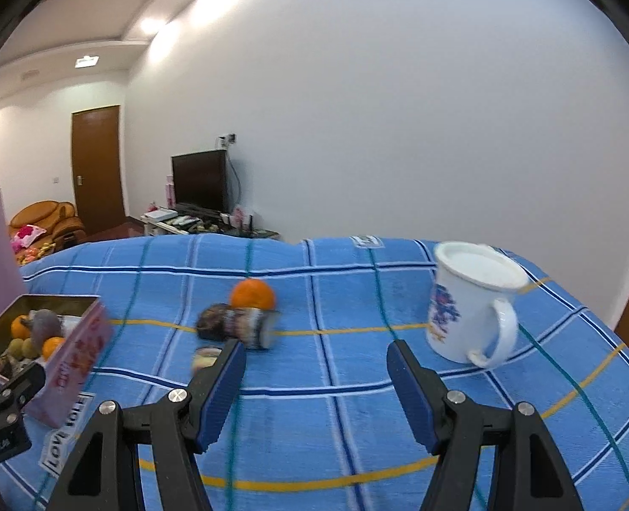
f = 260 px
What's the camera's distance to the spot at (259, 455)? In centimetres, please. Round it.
About 13 centimetres
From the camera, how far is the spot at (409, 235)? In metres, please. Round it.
About 1.16 metres
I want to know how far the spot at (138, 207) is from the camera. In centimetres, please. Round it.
About 312 centimetres
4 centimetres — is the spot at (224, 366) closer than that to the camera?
No
